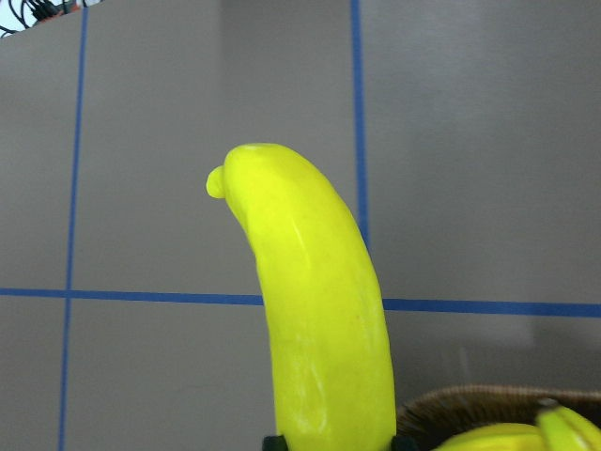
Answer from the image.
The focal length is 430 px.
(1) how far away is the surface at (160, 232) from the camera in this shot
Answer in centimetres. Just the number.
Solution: 49.9
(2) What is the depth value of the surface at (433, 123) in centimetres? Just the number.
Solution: 39.1
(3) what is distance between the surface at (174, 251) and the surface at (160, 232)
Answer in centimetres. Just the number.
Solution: 3.1
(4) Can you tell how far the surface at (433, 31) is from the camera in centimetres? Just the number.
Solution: 40.1
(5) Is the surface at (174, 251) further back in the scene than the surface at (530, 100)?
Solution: Yes.
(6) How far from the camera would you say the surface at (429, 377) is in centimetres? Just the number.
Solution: 36.6
